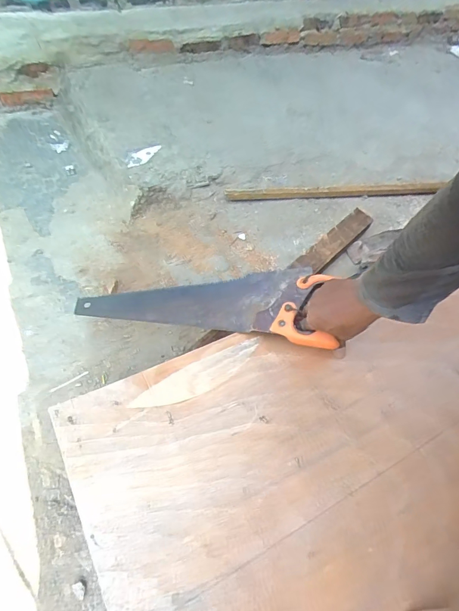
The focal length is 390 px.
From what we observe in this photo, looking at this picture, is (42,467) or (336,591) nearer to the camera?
(336,591)

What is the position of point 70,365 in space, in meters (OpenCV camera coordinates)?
(-0.332, 0.125, 0.812)

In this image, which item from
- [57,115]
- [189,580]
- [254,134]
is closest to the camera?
[189,580]

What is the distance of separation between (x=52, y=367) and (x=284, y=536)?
1.862 ft

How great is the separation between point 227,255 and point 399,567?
2.288 feet

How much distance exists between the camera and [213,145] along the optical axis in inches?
47.05

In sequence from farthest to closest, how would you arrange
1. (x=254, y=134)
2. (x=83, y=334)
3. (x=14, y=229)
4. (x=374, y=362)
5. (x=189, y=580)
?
(x=254, y=134) → (x=14, y=229) → (x=83, y=334) → (x=374, y=362) → (x=189, y=580)

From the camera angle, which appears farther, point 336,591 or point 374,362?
point 374,362

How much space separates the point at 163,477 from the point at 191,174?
0.851 meters

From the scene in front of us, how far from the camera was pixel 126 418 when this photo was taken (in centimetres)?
54.9

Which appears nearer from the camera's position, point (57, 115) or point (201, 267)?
point (201, 267)

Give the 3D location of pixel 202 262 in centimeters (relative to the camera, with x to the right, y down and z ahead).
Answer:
(-6.4, -10.3, 93.6)

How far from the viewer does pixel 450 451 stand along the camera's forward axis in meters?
0.559

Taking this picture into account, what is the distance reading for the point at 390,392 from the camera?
60.0 cm

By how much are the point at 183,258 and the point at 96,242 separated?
245 mm

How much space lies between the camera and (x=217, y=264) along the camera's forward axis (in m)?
0.936

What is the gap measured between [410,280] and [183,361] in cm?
34.7

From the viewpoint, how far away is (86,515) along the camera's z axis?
18.32 inches

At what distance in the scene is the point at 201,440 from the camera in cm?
53.9

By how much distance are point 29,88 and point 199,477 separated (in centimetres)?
149.6

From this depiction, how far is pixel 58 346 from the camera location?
0.836m

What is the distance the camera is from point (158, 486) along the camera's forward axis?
496mm

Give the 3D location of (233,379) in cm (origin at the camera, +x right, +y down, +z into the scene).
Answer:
(0.7, 11.5, 59.9)
